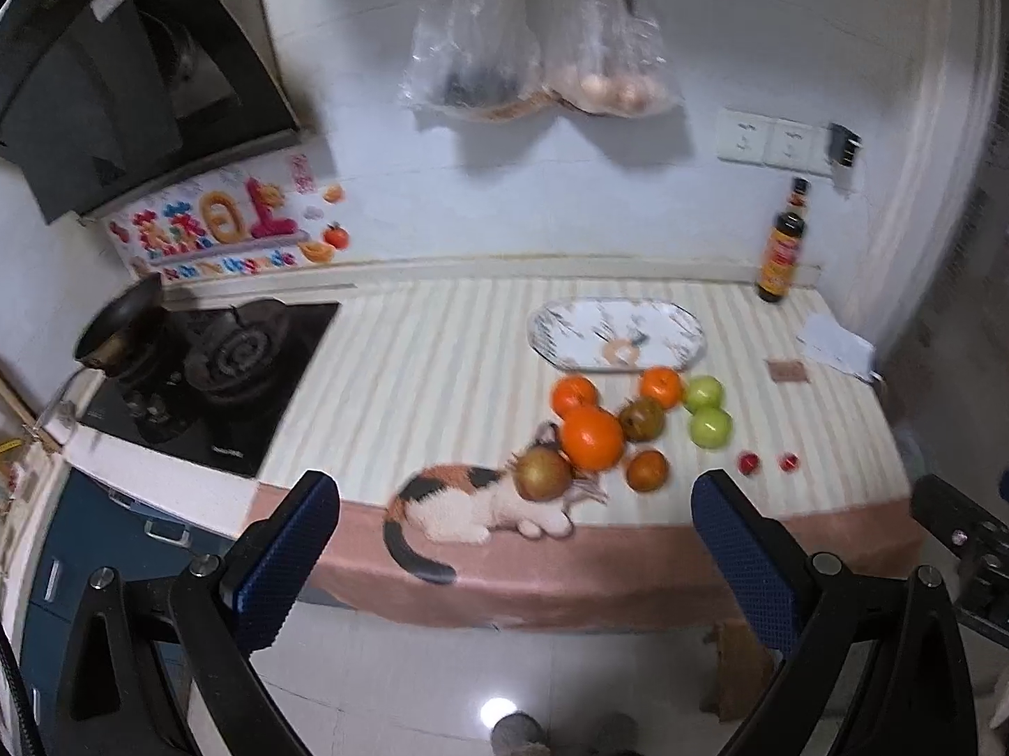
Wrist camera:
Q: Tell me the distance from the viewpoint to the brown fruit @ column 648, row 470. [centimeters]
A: Approximately 48.0 cm
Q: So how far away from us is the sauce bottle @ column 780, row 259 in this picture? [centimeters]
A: Approximately 66.5 cm
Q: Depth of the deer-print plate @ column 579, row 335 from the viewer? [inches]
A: Approximately 27.8 in
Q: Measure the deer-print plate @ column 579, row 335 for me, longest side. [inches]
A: Approximately 11.5 in
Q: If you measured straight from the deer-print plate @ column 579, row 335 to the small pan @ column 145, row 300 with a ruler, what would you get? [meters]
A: Approximately 0.972 m
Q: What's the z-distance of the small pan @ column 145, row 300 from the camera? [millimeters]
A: Approximately 722 mm
